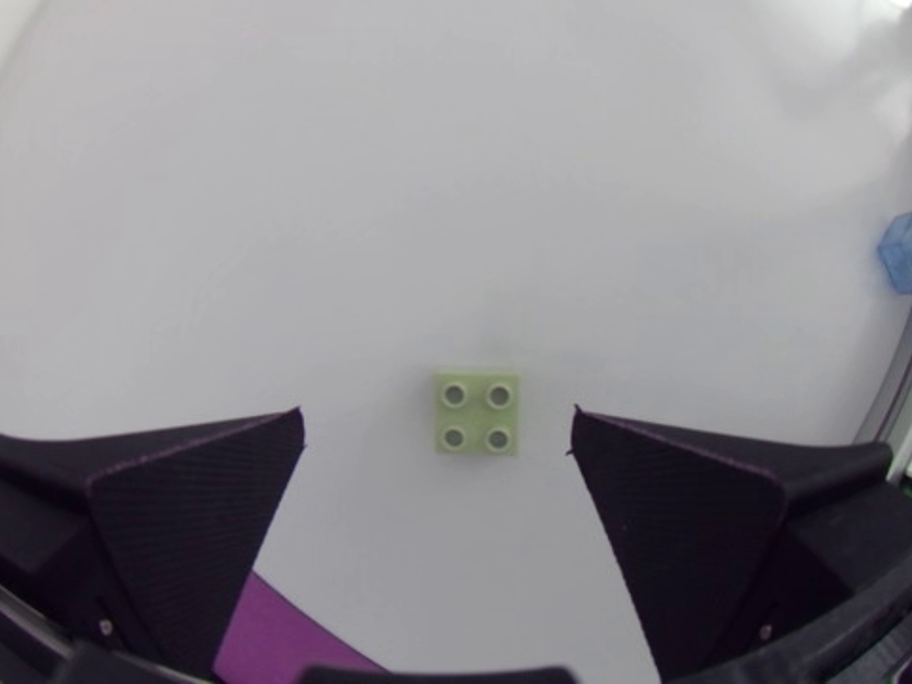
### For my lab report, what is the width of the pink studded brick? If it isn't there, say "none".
none

### Point to the lime brick, then give the depth in centimeters. If it isn't there, say "none".
(477, 413), 15.2 centimeters

